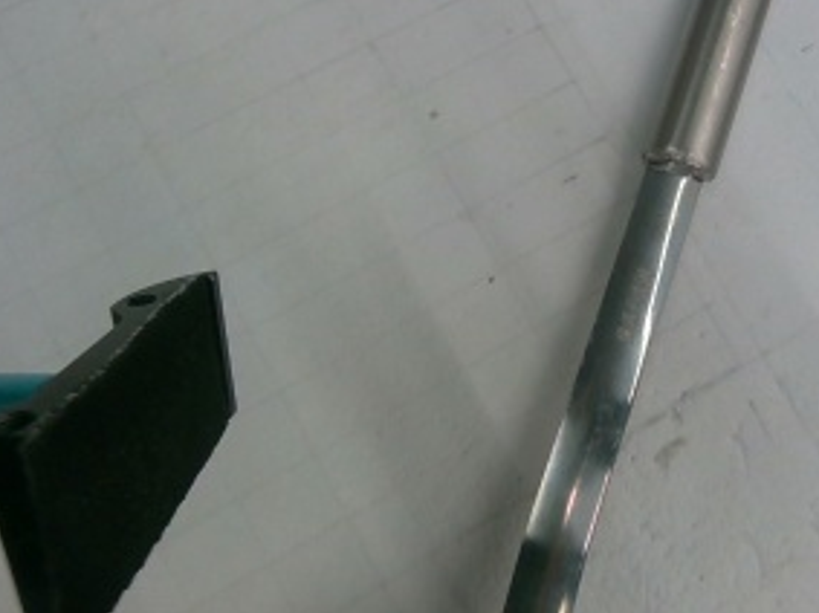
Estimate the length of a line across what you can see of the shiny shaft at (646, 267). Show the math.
True span ~ 1.6 cm
Edges: (616, 258), (668, 275)
Span in the image = sqrt((668 - 616)**2 + (275 - 258)**2) = 55 px
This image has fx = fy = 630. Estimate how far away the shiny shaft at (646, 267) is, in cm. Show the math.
Depth = focal length * true span / span in the image = 630 * 1.6 / 55 = 18.3 cm
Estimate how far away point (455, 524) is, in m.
0.173
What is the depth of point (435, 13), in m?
0.187
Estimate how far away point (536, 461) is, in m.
0.176
